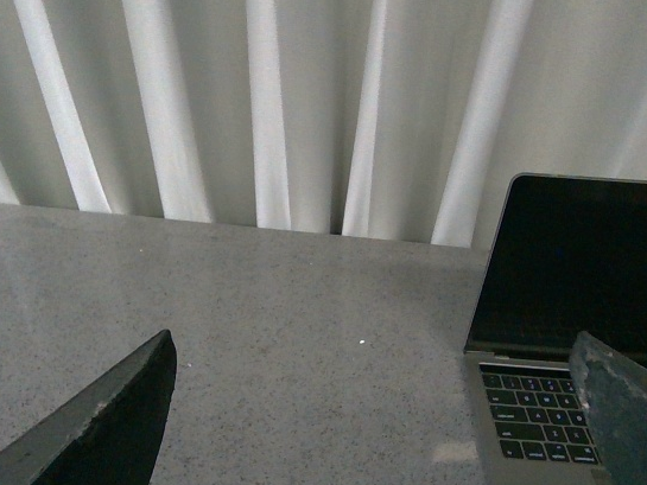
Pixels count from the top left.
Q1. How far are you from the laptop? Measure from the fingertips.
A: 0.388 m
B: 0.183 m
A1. A

